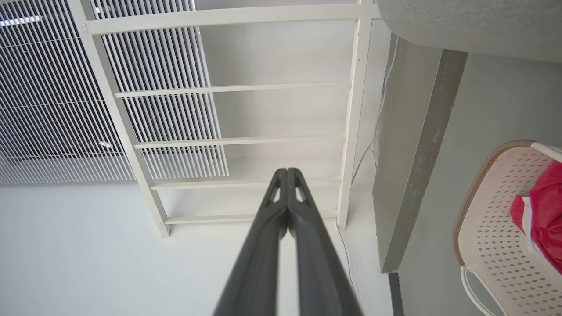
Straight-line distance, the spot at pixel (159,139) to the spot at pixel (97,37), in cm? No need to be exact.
approximately 39 cm

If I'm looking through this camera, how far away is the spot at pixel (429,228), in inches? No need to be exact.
approximately 29 in

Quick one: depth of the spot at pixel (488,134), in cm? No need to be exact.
approximately 49 cm

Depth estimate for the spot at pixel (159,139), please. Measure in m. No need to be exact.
approximately 0.87 m

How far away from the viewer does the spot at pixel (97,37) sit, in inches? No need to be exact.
approximately 26 in

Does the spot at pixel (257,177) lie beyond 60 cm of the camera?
yes

